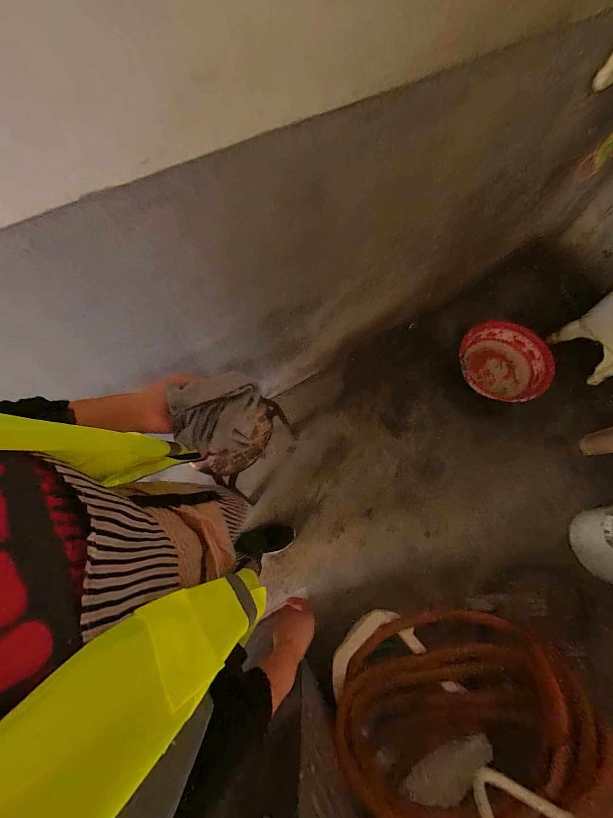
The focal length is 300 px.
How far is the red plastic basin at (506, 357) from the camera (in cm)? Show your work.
Edge pixels: (458, 361), (554, 361)
Physical size ≈ 41.7 cm
Size in the image = 554 − 458 = 96 px
Distance from the camera = focal length × physical size ÷ size in the image = 300 × 41.7 ÷ 96 = 130.3 cm
